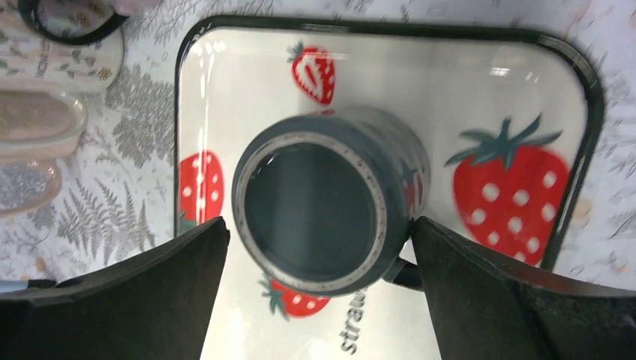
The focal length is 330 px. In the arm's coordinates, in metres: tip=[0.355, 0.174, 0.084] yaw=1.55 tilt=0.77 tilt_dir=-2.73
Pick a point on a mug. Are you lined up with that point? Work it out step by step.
Mug: pixel (332, 181)
Spot straight below the gripper: (319, 223)
Error right in the picture ≈ 0.011 m
Error up in the picture ≈ 0.022 m
Picture right, in the arm's axes = (cos(yaw), sin(yaw)) = (cos(1.55), sin(1.55)) = (0.021, 1.000)
Picture up, in the arm's axes = (-sin(yaw), cos(yaw)) = (-1.000, 0.021)
Move = error right × picture right + error up × picture up = 0.011 × (0.021, 1.000) + 0.022 × (-1.000, 0.021) = (-0.022, 0.011) m
Goal = tip + move = (0.355, 0.174) + (-0.022, 0.011) = (0.333, 0.185) m
Distance to move = √((-0.022)² + 0.011²) = 0.025 m
Lined up (within 0.02 m)? 0.025 ≥ 0.02, so no
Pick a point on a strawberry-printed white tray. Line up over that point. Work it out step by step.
Strawberry-printed white tray: pixel (493, 90)
Spot straight below the gripper: (319, 223)
Error right in the picture ≈ 0.073 m
Error up in the picture ≈ 0.063 m
Picture right, in the arm's axes = (cos(yaw), sin(yaw)) = (cos(1.55), sin(1.55)) = (0.021, 1.000)
Picture up, in the arm's axes = (-sin(yaw), cos(yaw)) = (-1.000, 0.021)
Move = error right × picture right + error up × picture up = 0.073 × (0.021, 1.000) + 0.063 × (-1.000, 0.021) = (-0.061, 0.074) m
Goal = tip + move = (0.355, 0.174) + (-0.061, 0.074) = (0.294, 0.248) m
Distance to move = √((-0.061)² + 0.074²) = 0.096 m
Lined up before the move (within 0.02 m)? 0.096 ≥ 0.02, so no
